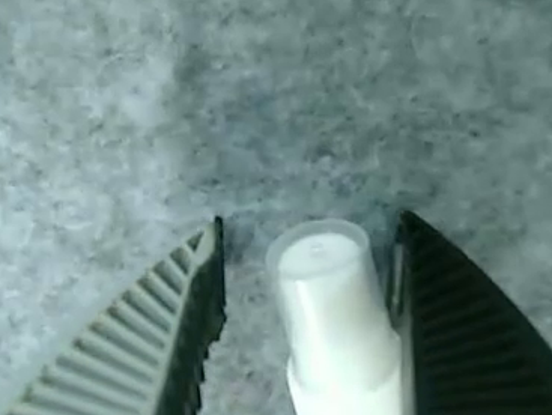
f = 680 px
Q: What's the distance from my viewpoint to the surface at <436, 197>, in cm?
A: I'd estimate 12.1 centimeters.
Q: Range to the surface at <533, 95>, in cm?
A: 10.9 centimeters or so.
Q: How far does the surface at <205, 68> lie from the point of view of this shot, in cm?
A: 10.8 centimeters from the camera.
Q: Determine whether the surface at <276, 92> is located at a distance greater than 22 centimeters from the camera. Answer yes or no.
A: No
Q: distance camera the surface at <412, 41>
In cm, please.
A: Maybe 10.4 centimeters.
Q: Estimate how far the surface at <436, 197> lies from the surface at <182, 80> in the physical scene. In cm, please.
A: Best guess: 4.9 centimeters.
